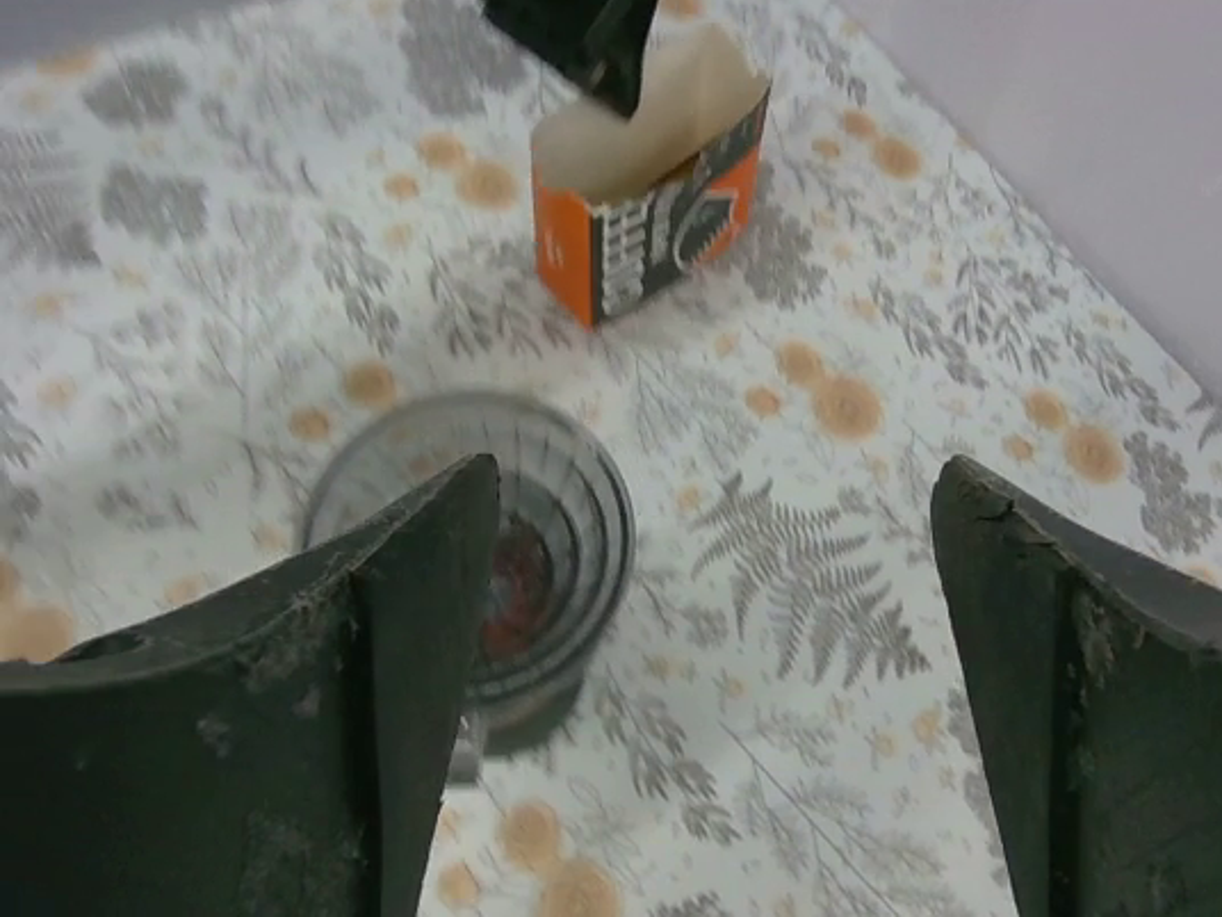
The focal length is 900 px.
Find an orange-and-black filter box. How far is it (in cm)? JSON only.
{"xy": [646, 197], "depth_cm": 48.1}
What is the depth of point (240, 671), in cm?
7.1
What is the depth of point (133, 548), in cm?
45.4
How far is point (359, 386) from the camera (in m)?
0.52
